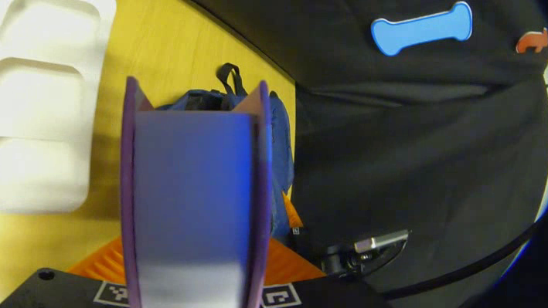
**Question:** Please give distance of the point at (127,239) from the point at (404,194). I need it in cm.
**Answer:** Straight line: 100.8 centimetres.

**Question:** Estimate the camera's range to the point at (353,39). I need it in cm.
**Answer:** Roughly 45.1 centimetres from the viewpoint.

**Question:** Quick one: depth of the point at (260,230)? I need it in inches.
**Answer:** The camera is 2.8 inches from the point at (260,230).

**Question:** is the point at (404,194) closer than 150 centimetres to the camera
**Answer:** yep

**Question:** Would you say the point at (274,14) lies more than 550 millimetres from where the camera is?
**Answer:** nope

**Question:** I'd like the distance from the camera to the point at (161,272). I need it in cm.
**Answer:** Approximately 6.3 centimetres.

